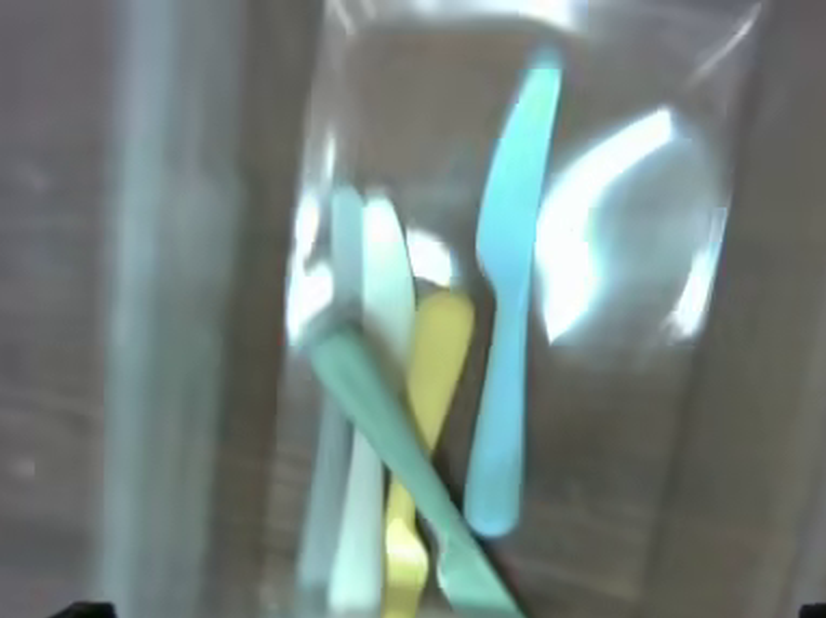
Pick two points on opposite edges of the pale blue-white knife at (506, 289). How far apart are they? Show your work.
Actual size ≈ 17.5 cm
Opposite edges: (482, 534), (528, 67)
Apparent size = √((528 - 482)² + (534 - 67)²) = 469 px
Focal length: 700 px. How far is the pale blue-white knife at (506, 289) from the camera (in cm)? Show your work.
Depth = focal length × actual size / apparent size = 700 × 17.5 / 469 = 26.1 cm
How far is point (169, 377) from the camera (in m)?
0.281
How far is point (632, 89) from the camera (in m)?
0.250
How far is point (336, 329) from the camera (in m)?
0.272
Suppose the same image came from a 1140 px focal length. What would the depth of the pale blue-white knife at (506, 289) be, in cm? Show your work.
Depth = focal length × actual size / apparent size = 1140 × 17.5 / 469 = 42.5 cm
